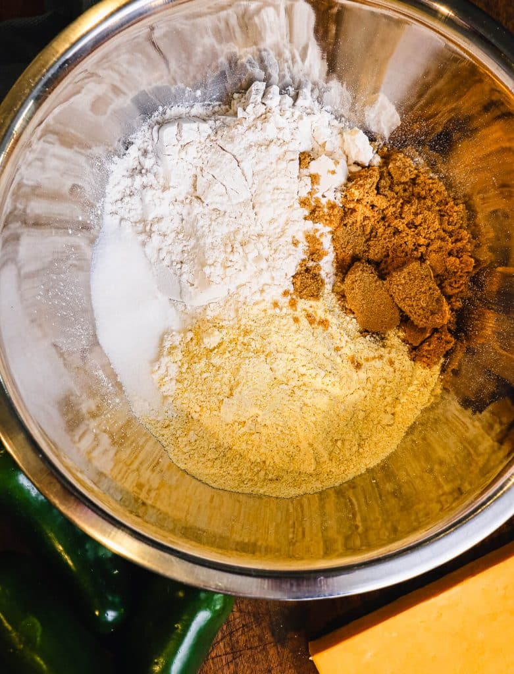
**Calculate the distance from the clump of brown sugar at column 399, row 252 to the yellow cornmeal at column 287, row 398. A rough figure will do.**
83 millimeters

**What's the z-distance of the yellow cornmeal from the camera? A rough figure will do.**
337 millimeters

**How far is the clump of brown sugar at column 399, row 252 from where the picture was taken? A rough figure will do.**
341 millimeters

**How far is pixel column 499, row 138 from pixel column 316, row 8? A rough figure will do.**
95 millimeters

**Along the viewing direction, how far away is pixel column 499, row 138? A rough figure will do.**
321 millimeters

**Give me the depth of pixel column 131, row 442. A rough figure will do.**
342 millimeters

